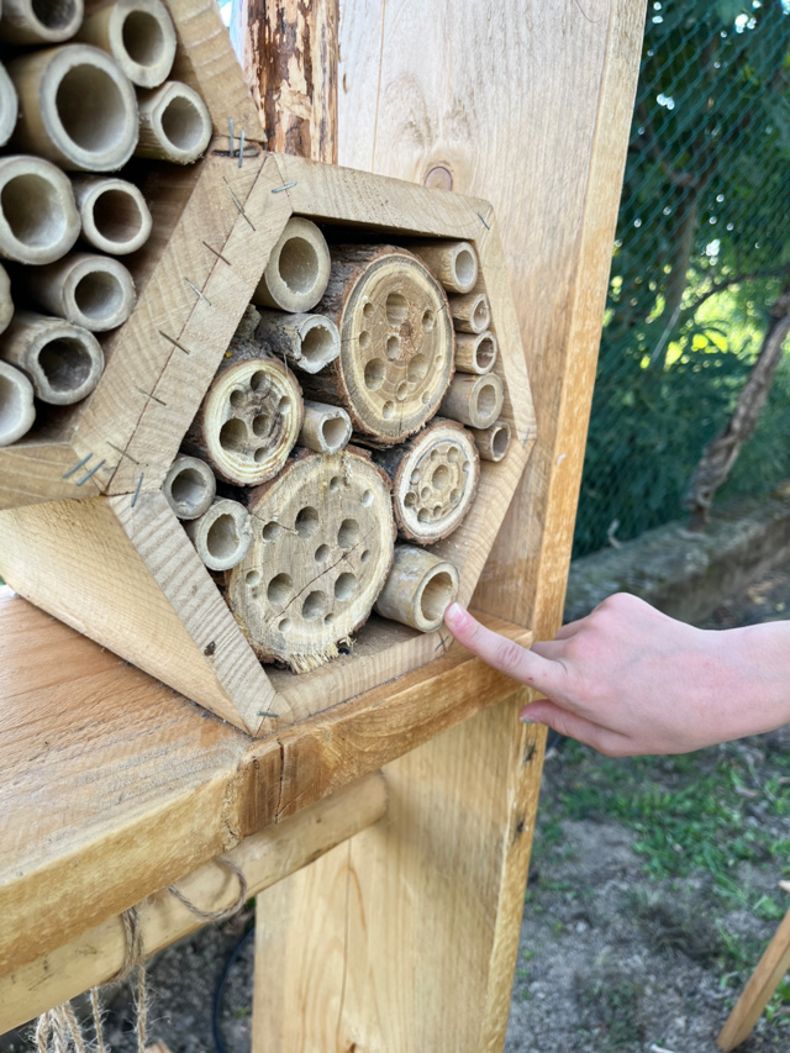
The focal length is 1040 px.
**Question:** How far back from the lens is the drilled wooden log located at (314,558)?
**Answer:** about 15.6 in

